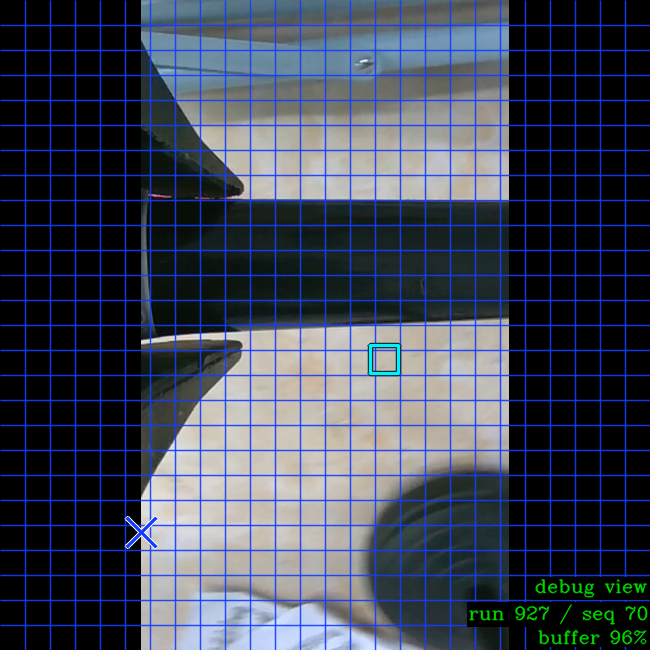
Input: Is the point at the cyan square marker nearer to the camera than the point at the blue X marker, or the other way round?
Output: the point at the cyan square marker
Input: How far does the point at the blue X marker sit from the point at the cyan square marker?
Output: 18.9 centimeters
